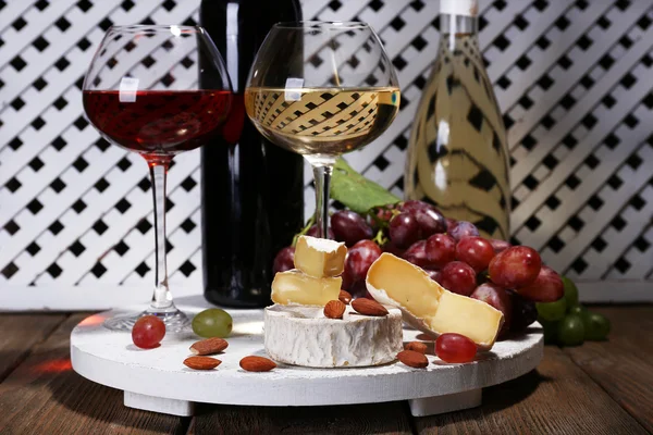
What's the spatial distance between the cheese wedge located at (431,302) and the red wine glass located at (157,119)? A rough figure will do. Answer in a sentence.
In the real scene, the cheese wedge located at (431,302) and the red wine glass located at (157,119) are separated by 225 millimetres, point to point.

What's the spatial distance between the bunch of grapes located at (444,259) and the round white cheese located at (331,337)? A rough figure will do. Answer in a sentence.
In the real scene, the bunch of grapes located at (444,259) and the round white cheese located at (331,337) are separated by 152 millimetres, point to point.

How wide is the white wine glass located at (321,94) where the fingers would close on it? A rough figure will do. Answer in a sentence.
For the white wine glass located at (321,94), the width is 102 millimetres.

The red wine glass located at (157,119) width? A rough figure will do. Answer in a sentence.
The true width of the red wine glass located at (157,119) is 95 millimetres.

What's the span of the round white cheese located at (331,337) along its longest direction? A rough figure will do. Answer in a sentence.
In real life, the round white cheese located at (331,337) is about 84 millimetres long.

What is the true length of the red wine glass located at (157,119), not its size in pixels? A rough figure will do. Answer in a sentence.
The length of the red wine glass located at (157,119) is about 211 millimetres.

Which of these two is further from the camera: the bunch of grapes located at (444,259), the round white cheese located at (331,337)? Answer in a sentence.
For the bunch of grapes located at (444,259) versus the round white cheese located at (331,337), the deeper object is the bunch of grapes.

